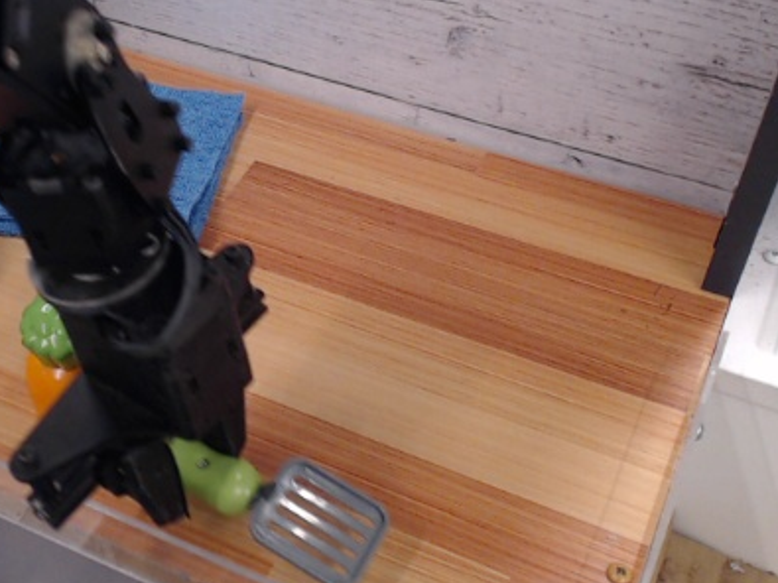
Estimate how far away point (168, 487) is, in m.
0.374
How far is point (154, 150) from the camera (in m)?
0.306
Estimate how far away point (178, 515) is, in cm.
38.7
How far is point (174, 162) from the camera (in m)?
0.321
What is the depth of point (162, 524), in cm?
38.5
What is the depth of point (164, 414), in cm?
33.6
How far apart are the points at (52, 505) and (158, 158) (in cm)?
11.0
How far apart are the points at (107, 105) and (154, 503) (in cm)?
14.6
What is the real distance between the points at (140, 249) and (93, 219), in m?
0.023
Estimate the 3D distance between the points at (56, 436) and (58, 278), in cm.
5.0
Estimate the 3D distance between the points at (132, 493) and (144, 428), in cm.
3.3
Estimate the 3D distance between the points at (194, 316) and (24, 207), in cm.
5.2
